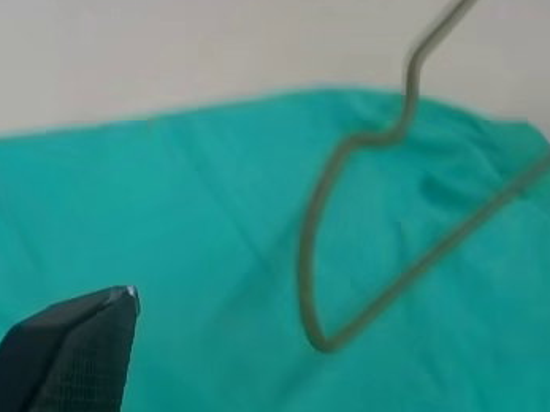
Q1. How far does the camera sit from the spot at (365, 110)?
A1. It's 33.6 centimeters away.

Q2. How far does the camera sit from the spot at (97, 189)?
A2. It's 26.7 centimeters away.

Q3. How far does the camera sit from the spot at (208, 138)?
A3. It's 30.5 centimeters away.

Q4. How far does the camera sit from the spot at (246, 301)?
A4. It's 23.2 centimeters away.

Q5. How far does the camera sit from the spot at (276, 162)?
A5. It's 29.8 centimeters away.

